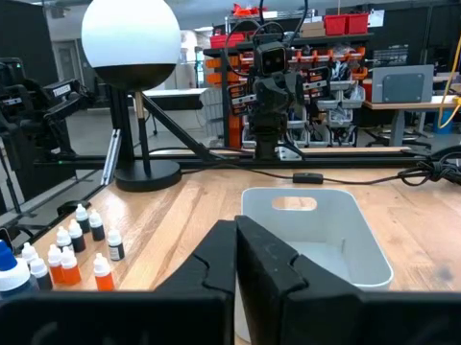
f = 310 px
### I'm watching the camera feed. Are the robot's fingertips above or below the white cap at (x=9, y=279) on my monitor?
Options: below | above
above

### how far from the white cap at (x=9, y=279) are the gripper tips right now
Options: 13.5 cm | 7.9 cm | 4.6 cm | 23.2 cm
23.2 cm

